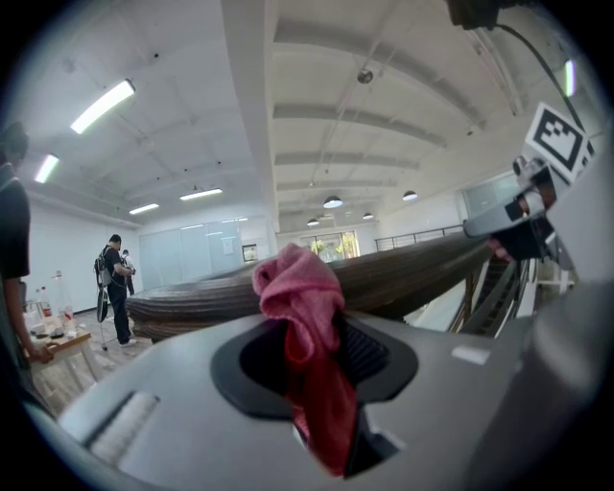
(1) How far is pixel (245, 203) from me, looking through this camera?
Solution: About 4.56m
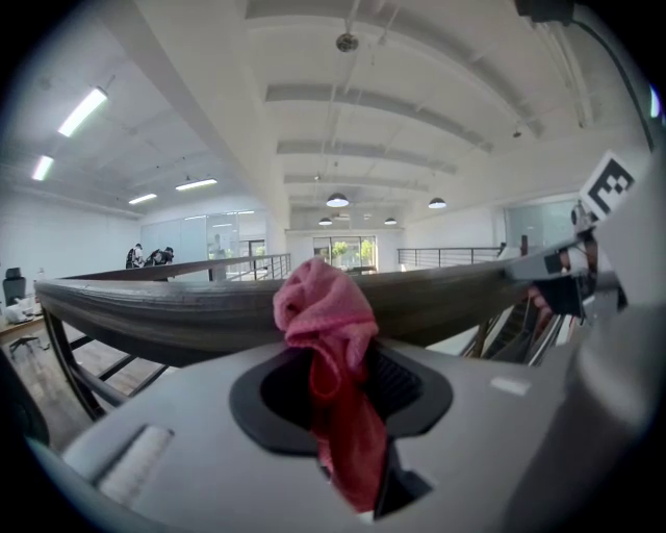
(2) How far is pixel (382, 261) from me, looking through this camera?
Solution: About 7.74m
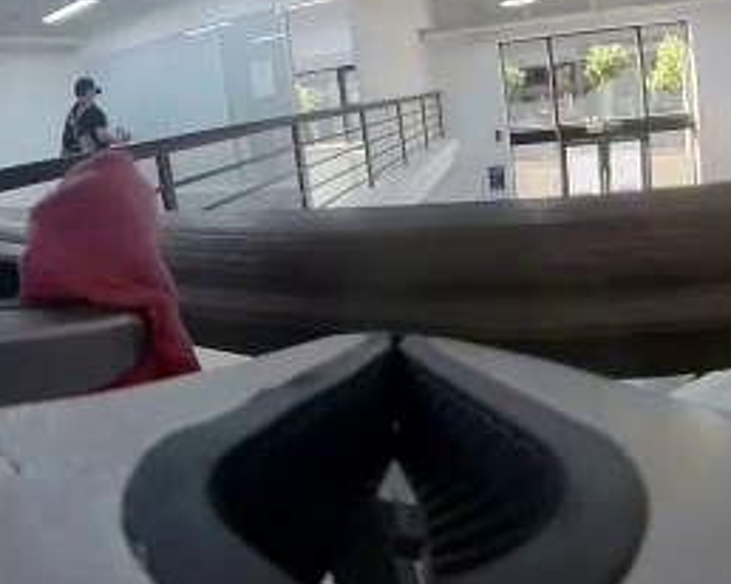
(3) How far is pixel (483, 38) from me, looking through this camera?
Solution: About 6.07m
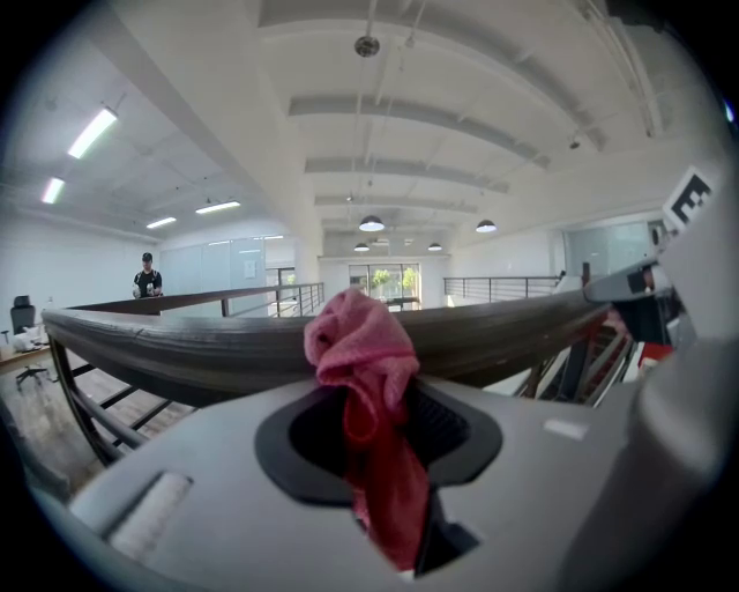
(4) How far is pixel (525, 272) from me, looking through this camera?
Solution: About 3.90m
